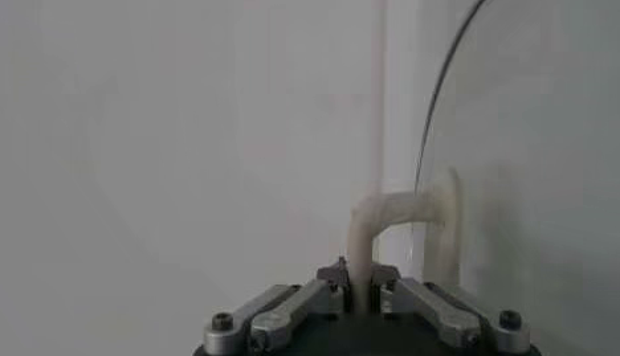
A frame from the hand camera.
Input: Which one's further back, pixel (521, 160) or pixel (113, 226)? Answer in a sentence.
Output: Given pixel (521, 160) and pixel (113, 226), the farther one from the lens is pixel (113, 226).
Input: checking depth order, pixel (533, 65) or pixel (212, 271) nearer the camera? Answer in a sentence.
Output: Comparing how far pixel (533, 65) and pixel (212, 271) are from the camera, the nearer is pixel (533, 65).
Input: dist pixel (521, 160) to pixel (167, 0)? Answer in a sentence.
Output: Pixel (167, 0) lies at a distance from pixel (521, 160) of about 44.6 centimetres.
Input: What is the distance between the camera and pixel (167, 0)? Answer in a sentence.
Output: From the viewpoint of this photo, pixel (167, 0) is 50.2 centimetres away.
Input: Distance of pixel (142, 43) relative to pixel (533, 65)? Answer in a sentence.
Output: Measured in 3D, the distance from pixel (533, 65) to pixel (142, 43) is 43.6 centimetres.
